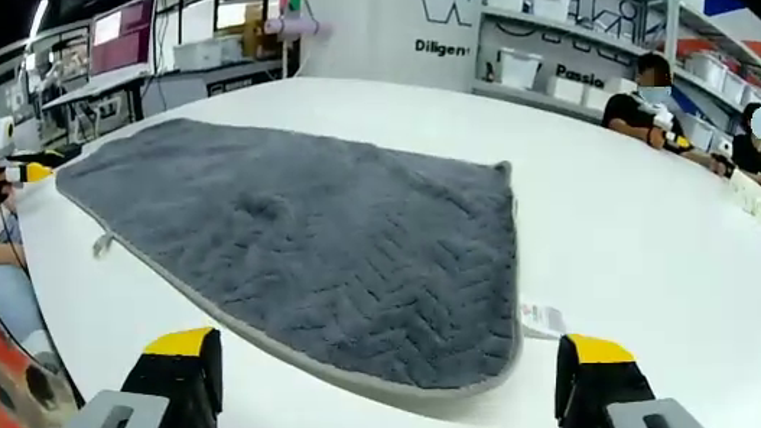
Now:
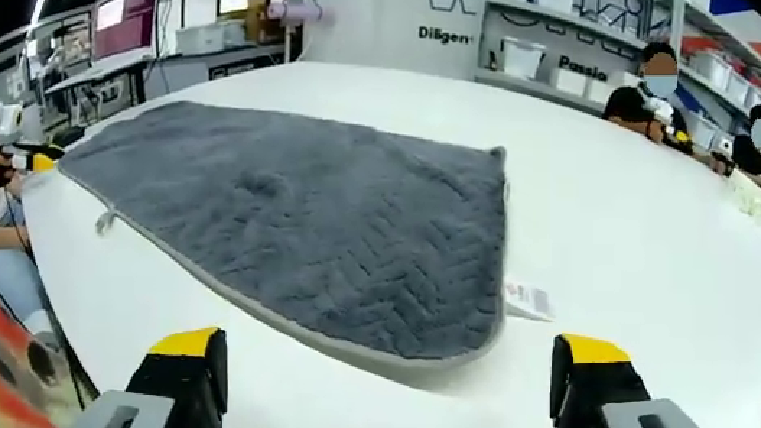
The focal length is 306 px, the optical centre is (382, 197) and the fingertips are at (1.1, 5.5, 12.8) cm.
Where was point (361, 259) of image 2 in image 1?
[369, 284]
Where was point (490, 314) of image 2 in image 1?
[505, 338]
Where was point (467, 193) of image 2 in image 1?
[473, 210]
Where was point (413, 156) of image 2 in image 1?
[416, 173]
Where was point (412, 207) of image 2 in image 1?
[418, 227]
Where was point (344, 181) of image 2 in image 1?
[347, 201]
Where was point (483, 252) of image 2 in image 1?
[494, 272]
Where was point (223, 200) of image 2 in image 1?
[222, 223]
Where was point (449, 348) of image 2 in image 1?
[465, 376]
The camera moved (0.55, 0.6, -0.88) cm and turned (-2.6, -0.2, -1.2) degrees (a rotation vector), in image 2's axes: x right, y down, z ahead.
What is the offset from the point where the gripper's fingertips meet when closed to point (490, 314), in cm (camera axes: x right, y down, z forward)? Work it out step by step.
Match in image 1: (505, 338)
Lens distortion: too large to triangulate
Depth by eye ~ 17.0 cm
Right of the camera ~ 6.6 cm
Down from the camera ~ 7.2 cm
From the fingertips = (right, down, depth) - fingertips = (6.6, 7.2, 17.0) - (1.1, 5.5, 12.8) = (5.5, 1.7, 4.2) cm
Between the fingers? no
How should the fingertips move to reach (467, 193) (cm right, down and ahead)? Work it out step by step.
Match in image 1: (473, 210)
Lens distortion: small
Without the rotation = (473, 210) rotated by (2.6, 0.2, 1.2) degrees = (474, 198)
Parallax in x = 474 - 467 = 7 px, too small to triangulate
Depth by eye ~ 29.5 cm
Right of the camera ~ 8.4 cm
Down from the camera ~ -0.4 cm
From the fingertips = (right, down, depth) - fingertips = (8.4, -0.4, 29.5) - (1.1, 5.5, 12.8) = (7.3, -5.9, 16.7) cm
Between the fingers? no
